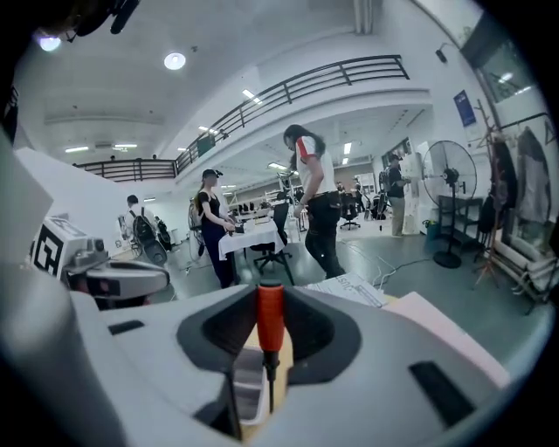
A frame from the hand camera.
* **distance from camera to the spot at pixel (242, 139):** 8.9 feet
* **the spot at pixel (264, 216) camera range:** 6.8 feet
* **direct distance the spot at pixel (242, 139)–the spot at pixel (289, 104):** 4.2 feet
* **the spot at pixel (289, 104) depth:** 7.2 feet
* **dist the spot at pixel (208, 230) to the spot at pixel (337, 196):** 4.9 feet
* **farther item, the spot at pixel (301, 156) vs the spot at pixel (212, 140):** The spot at pixel (212, 140)
